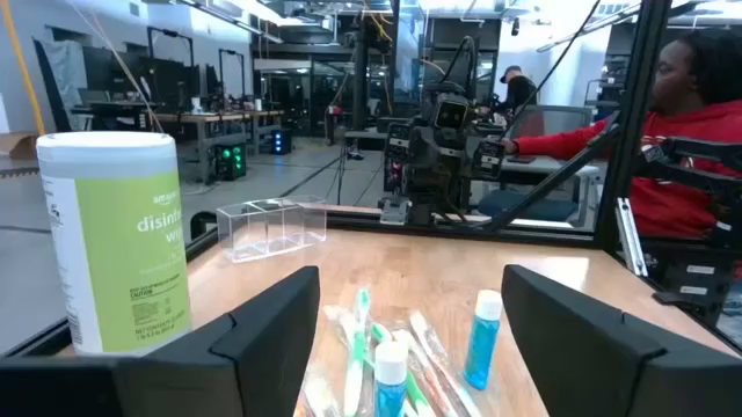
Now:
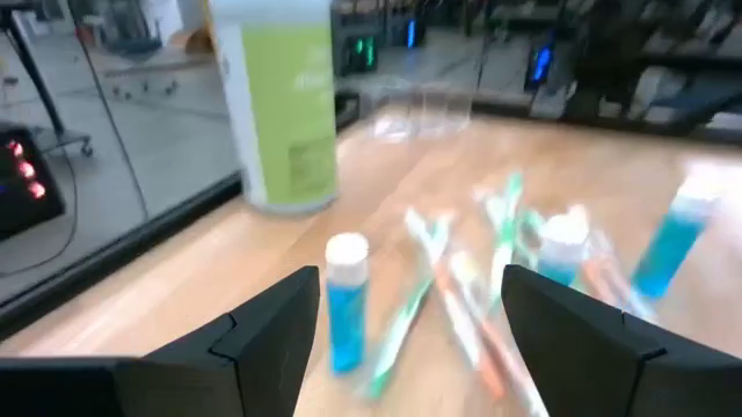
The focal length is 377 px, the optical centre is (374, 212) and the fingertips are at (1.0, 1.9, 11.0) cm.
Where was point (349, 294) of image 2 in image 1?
out of view
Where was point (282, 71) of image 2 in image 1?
[122, 217]
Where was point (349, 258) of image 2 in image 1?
out of view
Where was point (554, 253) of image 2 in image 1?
[384, 374]
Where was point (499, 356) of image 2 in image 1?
out of view
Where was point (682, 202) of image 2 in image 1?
[482, 306]
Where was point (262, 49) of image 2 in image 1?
[101, 199]
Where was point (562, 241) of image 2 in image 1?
[392, 361]
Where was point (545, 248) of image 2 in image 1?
[378, 370]
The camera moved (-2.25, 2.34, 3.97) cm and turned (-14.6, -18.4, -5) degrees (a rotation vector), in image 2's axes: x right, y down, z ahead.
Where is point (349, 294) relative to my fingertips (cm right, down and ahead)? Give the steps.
Same point in image 1: out of view, so can't triangulate
Depth ≈ 20.5 cm
Right of the camera = (x - centre x) × depth / focal length = (349 - 374) × 20.5 / 377 = -1.4 cm
Down from the camera = (y - centre y) × depth / focal length = (294 - 212) × 20.5 / 377 = 4.5 cm
Offset = (right, down, depth) - fingertips = (-1.4, 4.5, 20.5) - (1.0, 1.9, 11.0) = (-2.4, 2.6, 9.5) cm
Between the fingers? no
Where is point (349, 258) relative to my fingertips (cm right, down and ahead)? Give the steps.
Same point in image 1: out of view, so can't triangulate
Depth ≈ 19.7 cm
Right of the camera = (x - centre x) × depth / focal length = (349 - 374) × 19.7 / 377 = -1.3 cm
Down from the camera = (y - centre y) × depth / focal length = (258 - 212) × 19.7 / 377 = 2.4 cm
Offset = (right, down, depth) - fingertips = (-1.3, 2.4, 19.7) - (1.0, 1.9, 11.0) = (-2.3, 0.5, 8.7) cm
Between the fingers? no
